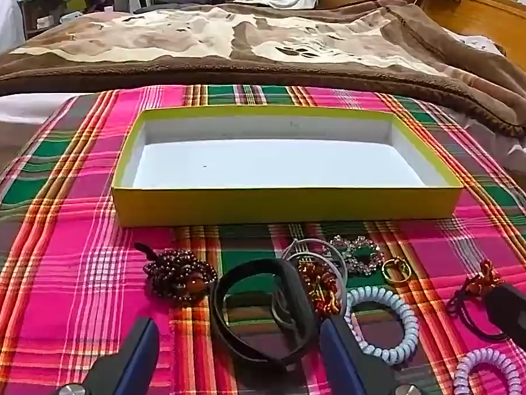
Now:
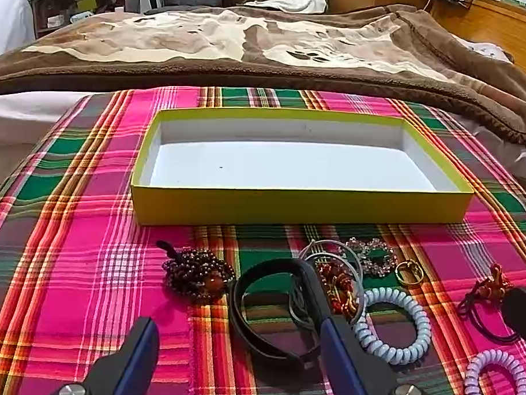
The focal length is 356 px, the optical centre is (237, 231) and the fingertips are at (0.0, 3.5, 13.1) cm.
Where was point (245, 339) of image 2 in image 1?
[226, 342]
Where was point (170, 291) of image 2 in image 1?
[151, 294]
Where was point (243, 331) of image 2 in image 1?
[223, 334]
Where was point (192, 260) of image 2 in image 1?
[173, 262]
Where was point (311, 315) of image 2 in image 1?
[293, 316]
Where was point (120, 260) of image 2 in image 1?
[102, 263]
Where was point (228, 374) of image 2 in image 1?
[209, 378]
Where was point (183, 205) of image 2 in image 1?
[165, 206]
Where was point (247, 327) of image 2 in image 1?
[228, 330]
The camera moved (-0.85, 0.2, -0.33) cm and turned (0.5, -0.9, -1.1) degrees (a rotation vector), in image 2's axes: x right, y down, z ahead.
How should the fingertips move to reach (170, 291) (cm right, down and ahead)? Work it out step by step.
Same point in image 1: (151, 294)
Lens distortion: too large to triangulate
Depth ~ 21.4 cm
Right of the camera = (x - centre x) * depth / focal length = (170 - 237) * 21.4 / 356 = -4.0 cm
Down from the camera = (y - centre y) * depth / focal length = (291 - 231) * 21.4 / 356 = 3.6 cm
Offset = (right, down, depth) - fingertips = (-4.0, 3.6, 21.4) - (0.0, 3.5, 13.1) = (-4.0, 0.1, 8.3) cm
Is that point where the fingertips would close? no
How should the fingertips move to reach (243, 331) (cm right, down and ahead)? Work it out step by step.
Same point in image 1: (223, 334)
Lens distortion: small
With the camera's turn undone = (223, 334) rotated by (-0.5, 0.9, 1.1) degrees = (227, 337)
Shift in x = 227 - 243 = -16 px
Pixels from centre = 227 - 237 = -10 px
Depth = (focal length * move right - pixels from centre * move ahead) / shift = (356 * (-0.85) - (-10) * (-0.33)) / (-16) = (-302.6 - 3.3) / (-16) = -305.9 / (-16) = 19.1 cm
Right of the camera = (x - centre x) * depth / focal length = (243 - 237) * 19.1 / 356 = 0.3 cm
Down from the camera = (y - centre y) * depth / focal length = (331 - 231) * 19.1 / 356 = 5.4 cm
Offset = (right, down, depth) - fingertips = (0.3, 5.4, 19.1) - (0.0, 3.5, 13.1) = (0.3, 1.9, 6.0) cm
Is that point where the fingertips would close? no
